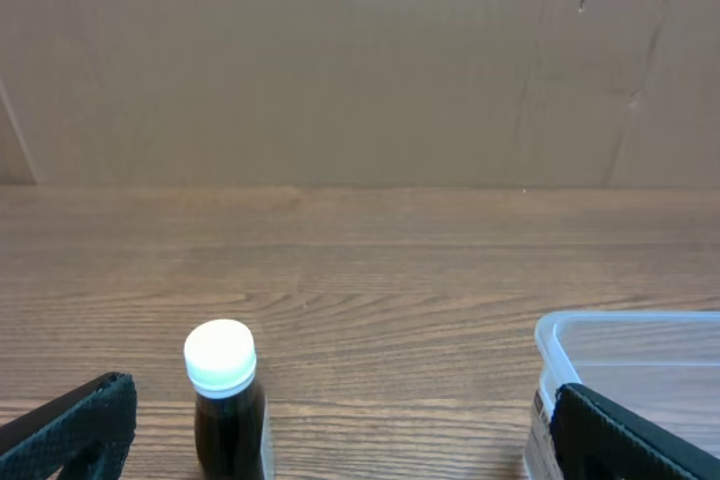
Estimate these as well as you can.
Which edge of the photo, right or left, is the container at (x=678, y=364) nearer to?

Right

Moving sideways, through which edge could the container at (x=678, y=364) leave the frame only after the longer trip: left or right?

Left

